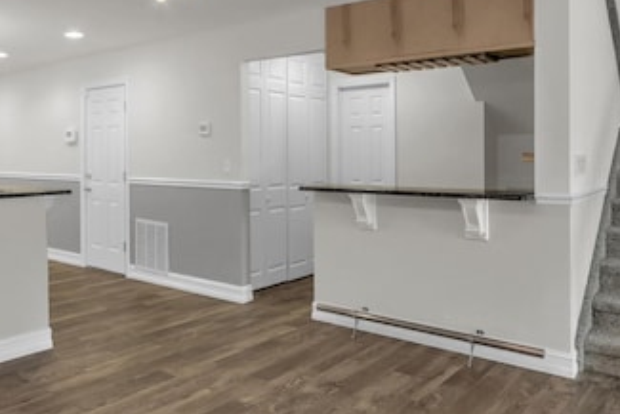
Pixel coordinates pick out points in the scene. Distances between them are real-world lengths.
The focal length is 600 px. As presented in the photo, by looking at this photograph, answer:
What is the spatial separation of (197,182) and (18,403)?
287 cm

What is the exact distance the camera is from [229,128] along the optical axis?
5.40 meters

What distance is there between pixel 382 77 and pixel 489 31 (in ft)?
9.15

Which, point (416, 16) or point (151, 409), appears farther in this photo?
point (416, 16)

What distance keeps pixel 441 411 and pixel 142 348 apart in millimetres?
1958

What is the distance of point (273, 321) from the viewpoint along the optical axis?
480 centimetres

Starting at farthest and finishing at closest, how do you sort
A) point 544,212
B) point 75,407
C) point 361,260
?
point 361,260 > point 544,212 > point 75,407

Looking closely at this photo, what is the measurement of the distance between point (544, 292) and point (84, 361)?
9.36ft

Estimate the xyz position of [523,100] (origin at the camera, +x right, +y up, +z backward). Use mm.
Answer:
(2009, 1037, -5912)

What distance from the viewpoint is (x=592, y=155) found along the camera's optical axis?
13.8ft

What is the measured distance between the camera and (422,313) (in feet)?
14.2

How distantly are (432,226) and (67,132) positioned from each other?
4655 millimetres

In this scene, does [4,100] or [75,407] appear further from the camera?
[4,100]

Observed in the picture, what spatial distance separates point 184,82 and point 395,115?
2331mm

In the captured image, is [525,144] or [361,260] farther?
[525,144]

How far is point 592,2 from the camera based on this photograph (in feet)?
13.5

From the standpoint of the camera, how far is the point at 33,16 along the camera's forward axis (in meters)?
4.57

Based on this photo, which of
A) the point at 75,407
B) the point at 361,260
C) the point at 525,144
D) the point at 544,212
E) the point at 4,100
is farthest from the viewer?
the point at 4,100

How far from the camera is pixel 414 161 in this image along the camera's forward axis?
6.53 meters

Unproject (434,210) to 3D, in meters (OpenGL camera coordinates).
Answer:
(0.82, -0.01, -4.21)

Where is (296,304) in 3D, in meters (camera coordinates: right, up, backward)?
(-0.14, -0.82, -5.34)

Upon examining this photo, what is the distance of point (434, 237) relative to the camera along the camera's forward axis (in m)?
4.23

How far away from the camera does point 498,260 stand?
13.1 feet
